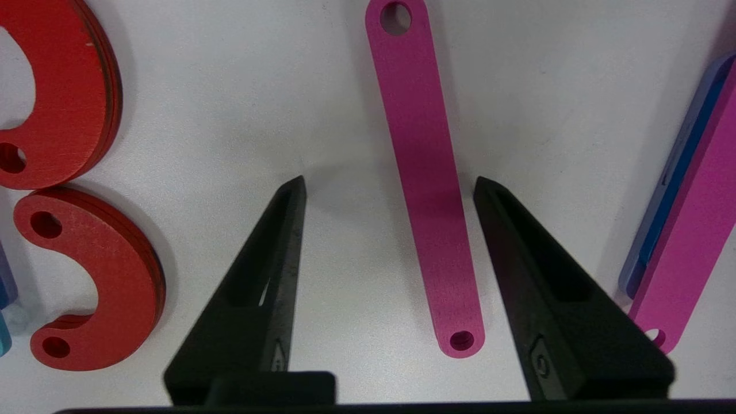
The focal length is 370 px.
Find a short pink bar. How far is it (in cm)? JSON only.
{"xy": [428, 190], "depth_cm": 12.0}
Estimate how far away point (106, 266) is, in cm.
12.5
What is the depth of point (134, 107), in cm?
11.6
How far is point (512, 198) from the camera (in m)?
0.103
